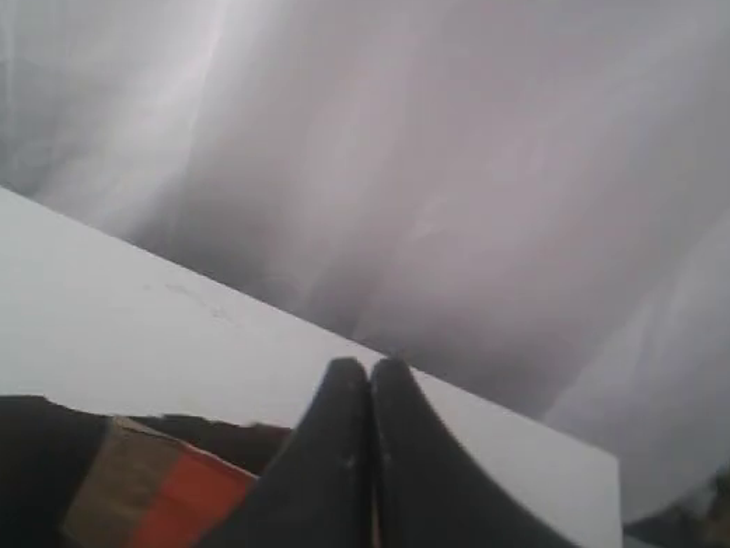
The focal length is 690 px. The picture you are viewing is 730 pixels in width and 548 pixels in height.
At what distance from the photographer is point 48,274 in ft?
2.094

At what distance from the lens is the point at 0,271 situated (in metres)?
0.623

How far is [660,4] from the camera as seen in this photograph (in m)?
0.487

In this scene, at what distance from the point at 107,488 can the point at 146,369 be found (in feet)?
1.049

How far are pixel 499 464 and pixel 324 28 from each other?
436mm

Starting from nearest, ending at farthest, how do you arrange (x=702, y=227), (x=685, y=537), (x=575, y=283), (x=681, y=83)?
(x=681, y=83) < (x=702, y=227) < (x=575, y=283) < (x=685, y=537)

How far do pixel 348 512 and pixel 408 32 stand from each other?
1.696 feet

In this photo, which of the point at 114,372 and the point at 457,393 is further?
the point at 457,393

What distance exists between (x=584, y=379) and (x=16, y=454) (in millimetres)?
597

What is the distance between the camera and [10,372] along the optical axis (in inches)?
22.38

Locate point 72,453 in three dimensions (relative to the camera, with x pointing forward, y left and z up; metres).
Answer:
(0.301, 0.125, -0.076)

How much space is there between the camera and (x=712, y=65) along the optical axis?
505 mm

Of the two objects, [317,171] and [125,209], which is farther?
[125,209]

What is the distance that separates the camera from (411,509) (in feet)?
0.247

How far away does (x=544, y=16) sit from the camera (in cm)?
51.0

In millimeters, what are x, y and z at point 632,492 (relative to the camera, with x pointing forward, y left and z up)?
(857, -320, -261)

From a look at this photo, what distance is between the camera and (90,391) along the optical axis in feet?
1.912

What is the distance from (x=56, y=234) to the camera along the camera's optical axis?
66.9cm

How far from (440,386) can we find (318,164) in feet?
0.852

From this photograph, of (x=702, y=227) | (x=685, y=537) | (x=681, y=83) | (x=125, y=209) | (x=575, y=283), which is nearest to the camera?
(x=681, y=83)

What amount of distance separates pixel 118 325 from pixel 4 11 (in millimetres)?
330

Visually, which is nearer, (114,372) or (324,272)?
(114,372)

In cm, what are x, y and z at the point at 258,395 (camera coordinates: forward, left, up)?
(63.8, 9.7, -11.1)
